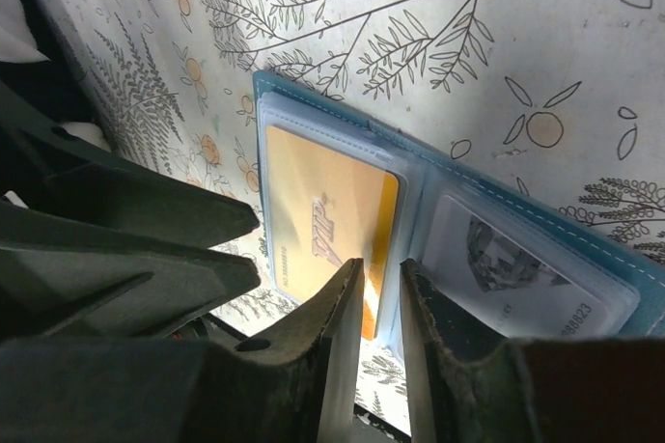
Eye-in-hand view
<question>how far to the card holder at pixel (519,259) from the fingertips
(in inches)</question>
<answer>~2.1 in.</answer>
